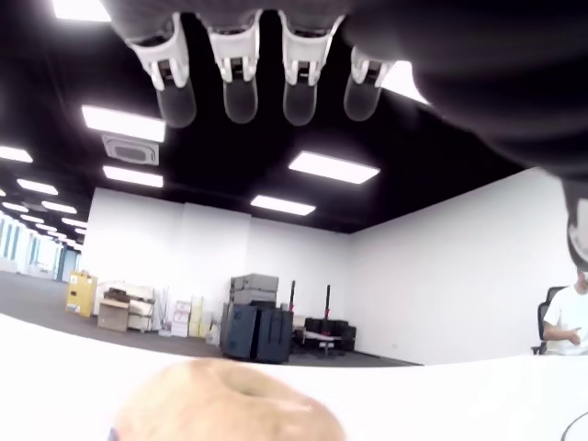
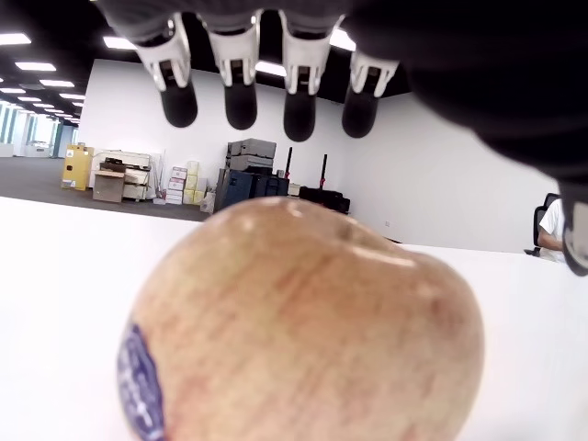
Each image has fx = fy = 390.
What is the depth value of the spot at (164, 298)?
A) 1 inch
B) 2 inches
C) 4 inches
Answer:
B
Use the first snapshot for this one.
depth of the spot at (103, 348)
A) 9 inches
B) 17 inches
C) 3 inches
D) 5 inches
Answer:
B
